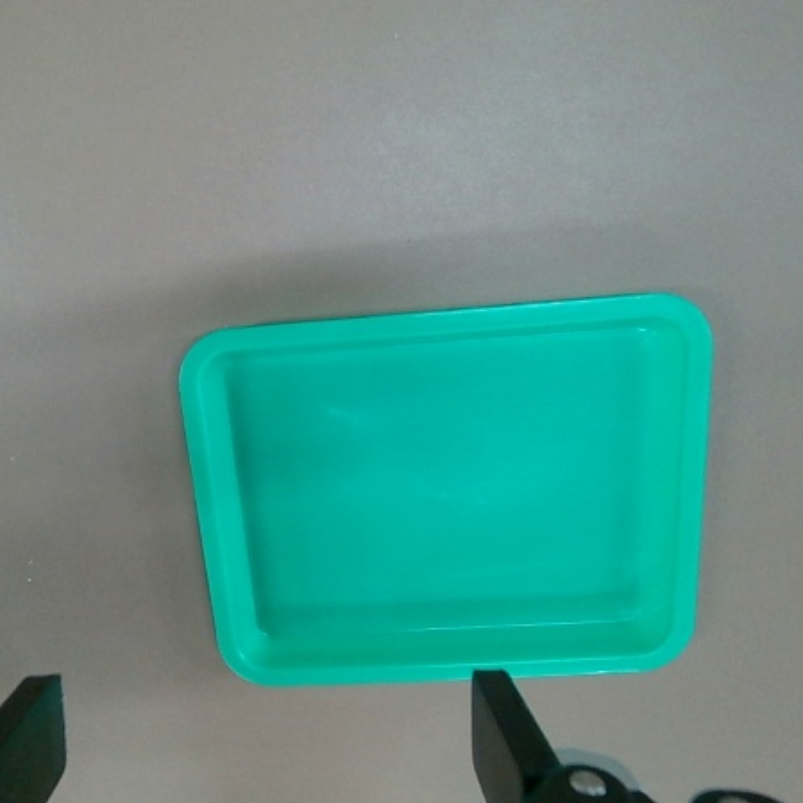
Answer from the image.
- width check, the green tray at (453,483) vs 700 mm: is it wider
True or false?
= false
